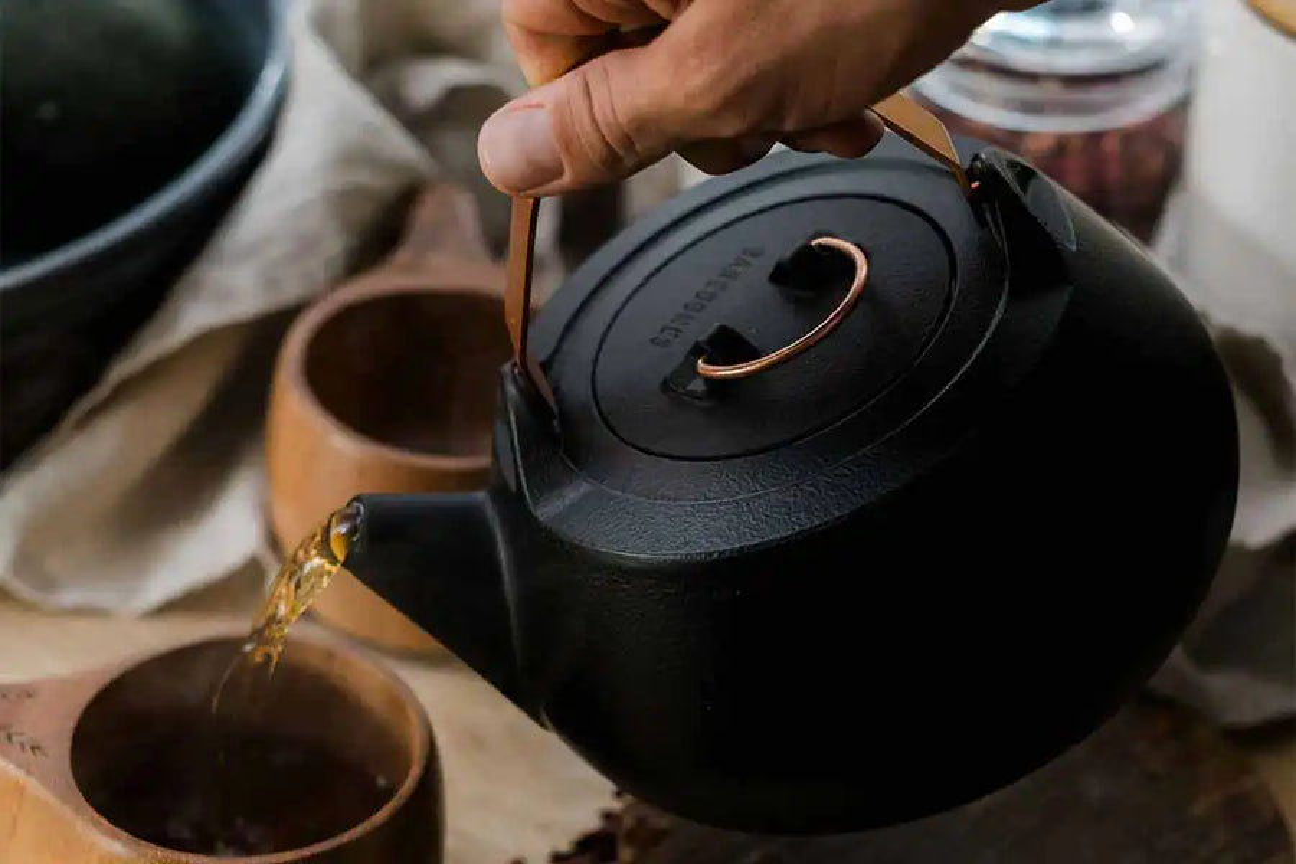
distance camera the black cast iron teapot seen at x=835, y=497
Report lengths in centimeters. roughly 58.3 cm
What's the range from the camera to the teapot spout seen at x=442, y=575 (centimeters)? roughly 63.3 cm
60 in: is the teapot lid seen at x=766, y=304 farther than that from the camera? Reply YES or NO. NO
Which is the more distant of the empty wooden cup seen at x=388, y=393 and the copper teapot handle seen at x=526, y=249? the empty wooden cup
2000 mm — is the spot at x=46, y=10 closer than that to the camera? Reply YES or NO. YES
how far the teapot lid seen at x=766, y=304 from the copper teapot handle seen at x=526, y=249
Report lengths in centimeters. roughly 6.3 cm
